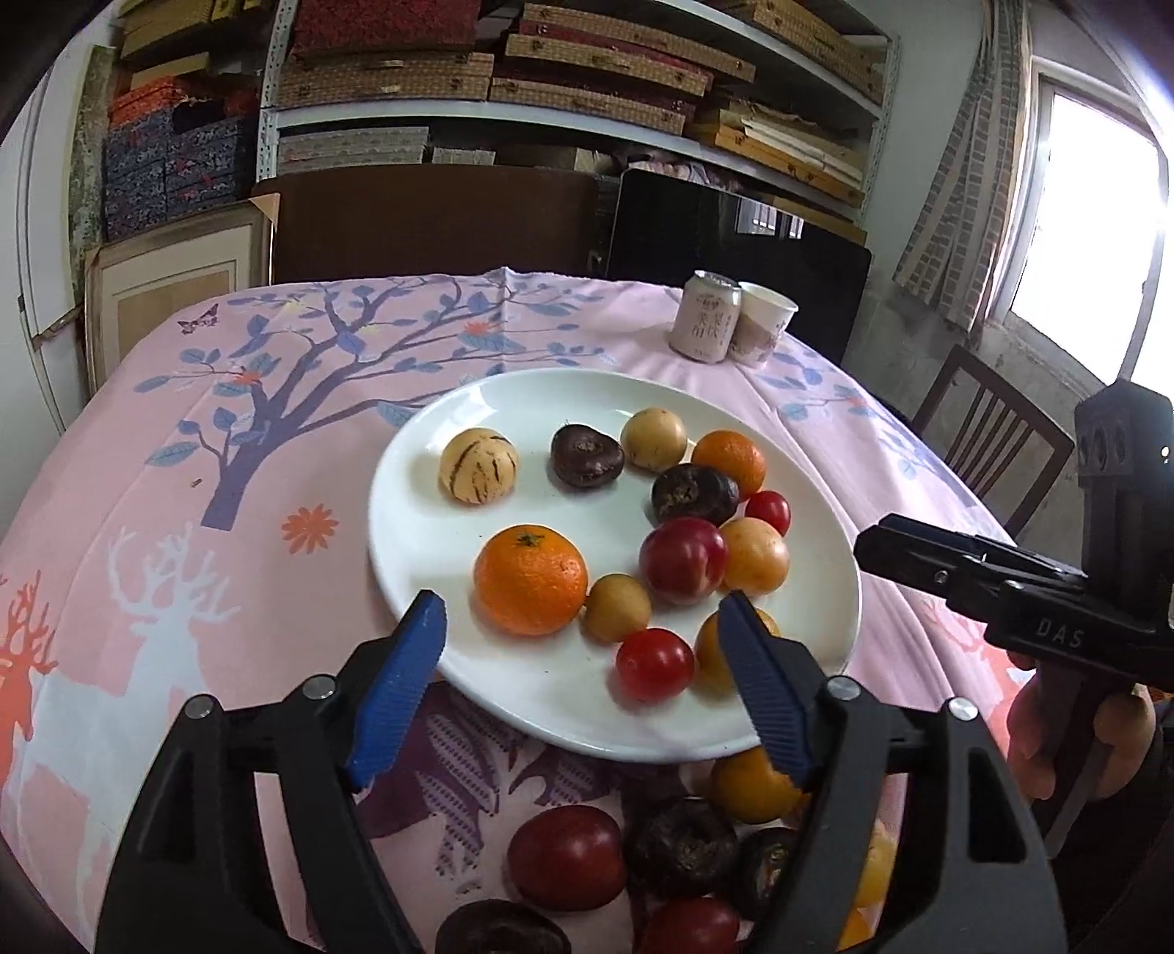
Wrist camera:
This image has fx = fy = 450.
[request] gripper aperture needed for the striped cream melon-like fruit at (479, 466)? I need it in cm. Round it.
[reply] 4 cm
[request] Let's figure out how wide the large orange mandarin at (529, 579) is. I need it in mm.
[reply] 46 mm
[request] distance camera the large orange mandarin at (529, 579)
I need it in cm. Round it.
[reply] 16 cm
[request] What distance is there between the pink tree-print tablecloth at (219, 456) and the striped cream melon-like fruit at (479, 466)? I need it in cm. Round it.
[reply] 19 cm
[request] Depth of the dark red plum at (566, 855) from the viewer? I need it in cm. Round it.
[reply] 10 cm
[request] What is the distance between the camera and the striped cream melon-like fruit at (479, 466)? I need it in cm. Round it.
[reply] 22 cm
